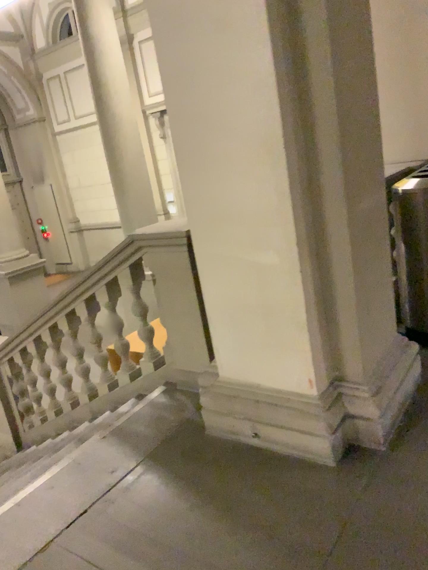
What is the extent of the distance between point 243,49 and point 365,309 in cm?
119

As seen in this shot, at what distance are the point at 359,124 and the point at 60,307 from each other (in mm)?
2527

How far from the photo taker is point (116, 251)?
3.10m

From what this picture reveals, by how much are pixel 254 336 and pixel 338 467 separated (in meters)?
0.66

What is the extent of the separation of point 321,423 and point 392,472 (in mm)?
334

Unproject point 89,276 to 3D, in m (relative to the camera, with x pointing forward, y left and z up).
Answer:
(3.28, 0.85, 0.02)

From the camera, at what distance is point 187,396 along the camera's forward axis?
9.40ft

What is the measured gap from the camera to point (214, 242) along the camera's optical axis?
7.09 ft

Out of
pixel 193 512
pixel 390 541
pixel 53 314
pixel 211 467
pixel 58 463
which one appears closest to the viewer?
pixel 390 541

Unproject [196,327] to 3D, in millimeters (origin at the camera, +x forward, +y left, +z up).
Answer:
(2730, 96, -279)

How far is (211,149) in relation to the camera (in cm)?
202

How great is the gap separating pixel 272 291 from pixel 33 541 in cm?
141

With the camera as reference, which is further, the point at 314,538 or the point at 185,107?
the point at 185,107

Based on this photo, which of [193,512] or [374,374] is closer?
[193,512]

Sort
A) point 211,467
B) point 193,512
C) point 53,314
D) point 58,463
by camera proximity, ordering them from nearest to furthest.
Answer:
point 193,512, point 211,467, point 58,463, point 53,314

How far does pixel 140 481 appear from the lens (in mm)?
2170

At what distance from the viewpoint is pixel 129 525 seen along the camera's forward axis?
6.29 feet

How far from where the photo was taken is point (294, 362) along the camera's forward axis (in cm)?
211

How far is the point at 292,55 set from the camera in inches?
72.9

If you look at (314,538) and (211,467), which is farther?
(211,467)

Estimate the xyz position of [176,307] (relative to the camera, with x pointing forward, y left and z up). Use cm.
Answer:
(283, 22, -17)

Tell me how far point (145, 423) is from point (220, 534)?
945 mm

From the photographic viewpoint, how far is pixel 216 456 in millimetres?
2250
